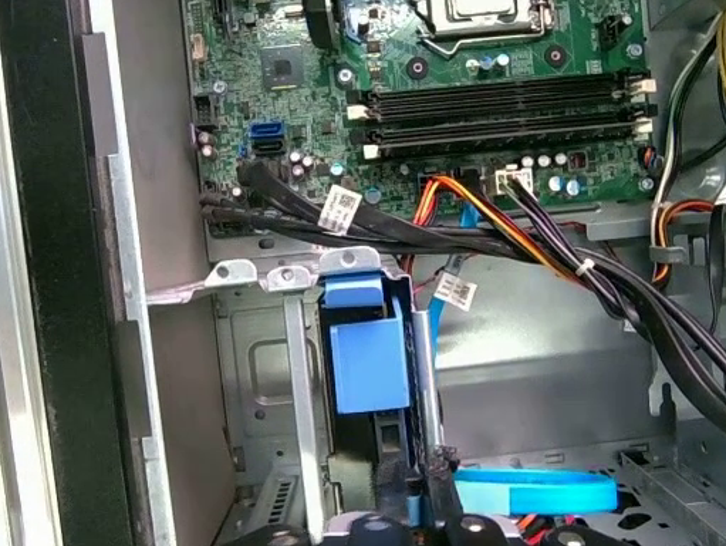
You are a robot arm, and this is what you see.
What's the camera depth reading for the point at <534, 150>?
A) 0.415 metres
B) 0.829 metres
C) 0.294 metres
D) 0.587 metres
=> C
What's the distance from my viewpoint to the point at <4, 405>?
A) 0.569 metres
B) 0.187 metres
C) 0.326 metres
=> C
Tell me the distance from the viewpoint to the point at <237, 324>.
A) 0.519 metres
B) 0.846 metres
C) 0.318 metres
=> C
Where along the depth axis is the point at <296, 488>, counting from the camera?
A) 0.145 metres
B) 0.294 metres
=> B
